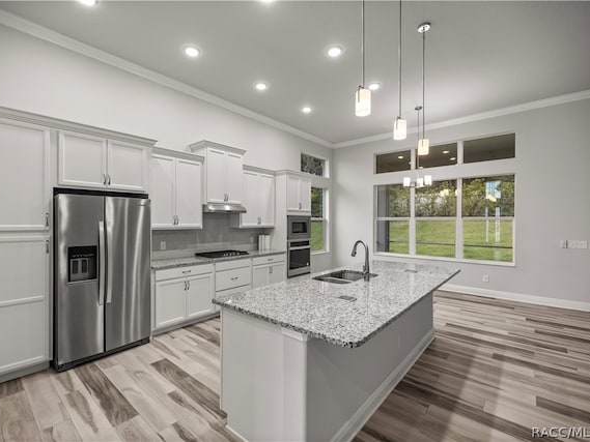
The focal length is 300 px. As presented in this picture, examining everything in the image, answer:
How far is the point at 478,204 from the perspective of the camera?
547cm

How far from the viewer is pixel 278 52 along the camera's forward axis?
132 inches

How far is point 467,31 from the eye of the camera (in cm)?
305

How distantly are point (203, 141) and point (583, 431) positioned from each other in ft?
14.8

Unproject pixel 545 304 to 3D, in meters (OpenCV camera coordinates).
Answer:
(3.92, 1.32, 4.82)

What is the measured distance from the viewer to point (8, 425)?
73.3 inches

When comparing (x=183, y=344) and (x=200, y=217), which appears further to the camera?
(x=200, y=217)

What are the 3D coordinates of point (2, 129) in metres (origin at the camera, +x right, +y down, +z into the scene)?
(-2.38, -0.74, 2.30)

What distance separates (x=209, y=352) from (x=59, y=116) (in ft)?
9.61

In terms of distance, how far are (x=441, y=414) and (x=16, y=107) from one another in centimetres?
450

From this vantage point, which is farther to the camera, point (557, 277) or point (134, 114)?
point (557, 277)

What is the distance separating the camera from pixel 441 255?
19.2 feet

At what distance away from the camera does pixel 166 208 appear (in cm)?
363

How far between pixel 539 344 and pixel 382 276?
6.96 ft

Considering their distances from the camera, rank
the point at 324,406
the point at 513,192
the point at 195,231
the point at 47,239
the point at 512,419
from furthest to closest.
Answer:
the point at 513,192, the point at 195,231, the point at 47,239, the point at 512,419, the point at 324,406

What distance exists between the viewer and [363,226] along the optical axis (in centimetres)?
674

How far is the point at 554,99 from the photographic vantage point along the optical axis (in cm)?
472

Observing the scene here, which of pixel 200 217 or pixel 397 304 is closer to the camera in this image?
pixel 397 304

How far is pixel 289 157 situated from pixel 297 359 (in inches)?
197

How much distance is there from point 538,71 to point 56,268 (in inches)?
231

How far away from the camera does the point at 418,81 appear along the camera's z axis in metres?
4.07

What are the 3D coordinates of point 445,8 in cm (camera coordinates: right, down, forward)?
(135, -192, 273)

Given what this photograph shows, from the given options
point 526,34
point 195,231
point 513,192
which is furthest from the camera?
point 513,192
